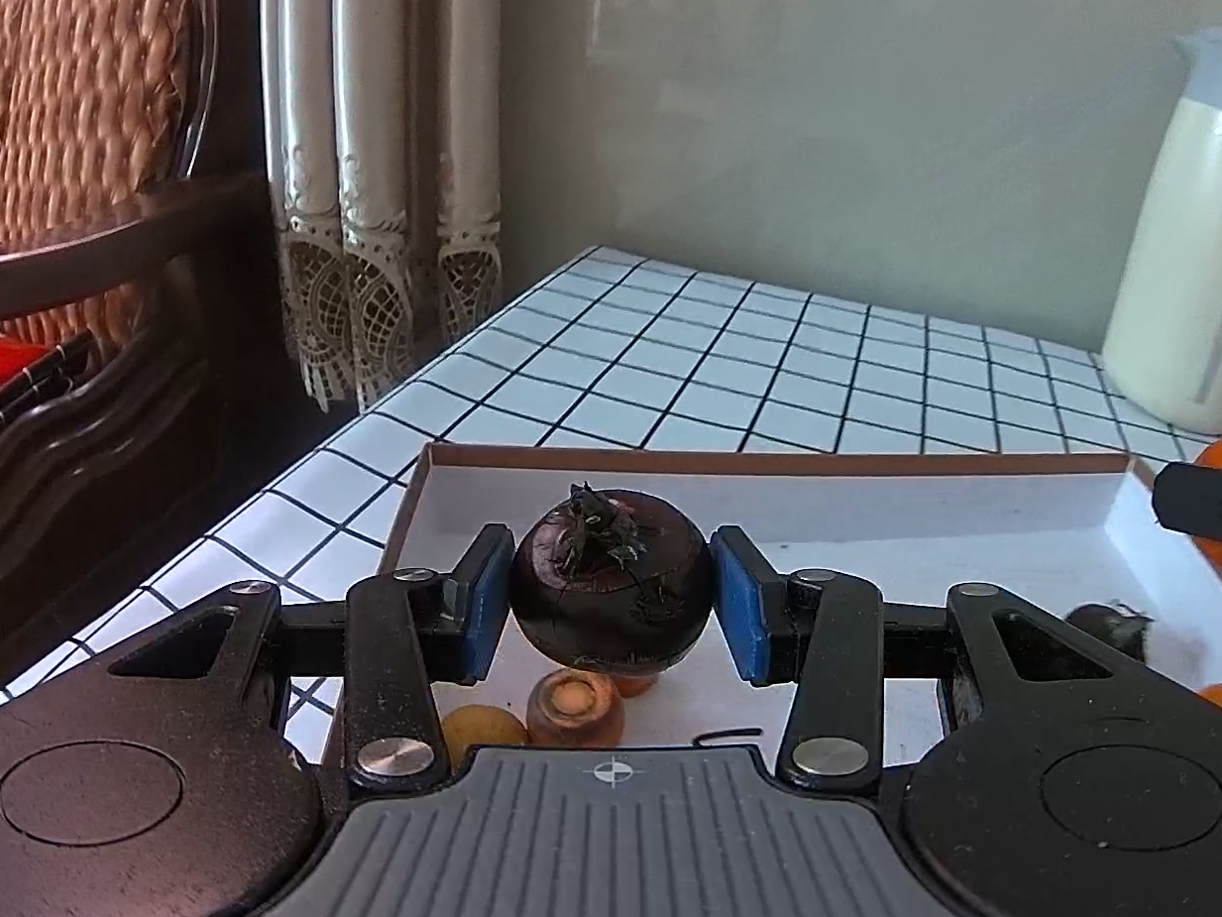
Q1. To make 'the dark brown wrinkled fruit at [611, 581] is ___ the camera than the jug' true, which would you put in the blank, closer to or farther from?
1. farther from 2. closer to
A1. 2

Q2. Which of the dark brown wrinkled fruit at [611, 581] or the jug does not have the other one to its right, from the camera's view?
1. the jug 2. the dark brown wrinkled fruit
A2. 1

Q3. If a box is put right beside the dark brown wrinkled fruit at [611, 581] on its left-hand side in the picture, is it horizontally closer to the jug than the dark brown wrinkled fruit at [611, 581] is?
1. yes 2. no
A3. 2

Q4. Sweeping your gaze up the frame from its lower edge, which would you notice first, the jug or the dark brown wrinkled fruit at [611, 581]?
1. the dark brown wrinkled fruit 2. the jug
A4. 1

Q5. In top-left-origin pixel coordinates, is the y of the jug minus the y of the dark brown wrinkled fruit at [611, 581] positive or negative?
1. positive 2. negative
A5. 2

Q6. With focus locked on the jug, does the dark brown wrinkled fruit at [611, 581] sit behind the focus or in front of the focus?
1. behind the focus 2. in front of the focus
A6. 2

